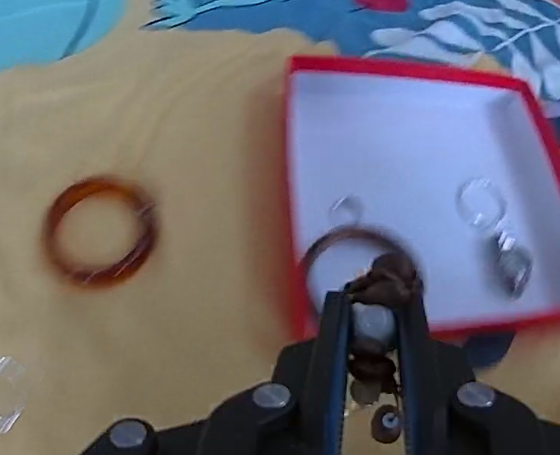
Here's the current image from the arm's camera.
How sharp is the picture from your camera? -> Quite blurry
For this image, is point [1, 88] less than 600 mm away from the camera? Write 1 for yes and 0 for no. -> 1
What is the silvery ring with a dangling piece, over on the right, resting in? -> The white tray with red edges
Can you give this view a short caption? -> Gripper sorting jewellery by a tray
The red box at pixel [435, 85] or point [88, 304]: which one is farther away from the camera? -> the red box at pixel [435, 85]
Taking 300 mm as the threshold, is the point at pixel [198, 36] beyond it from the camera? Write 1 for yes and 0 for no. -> 1
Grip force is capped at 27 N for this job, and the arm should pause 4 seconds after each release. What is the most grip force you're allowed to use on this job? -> My grip force is capped at 27 N.
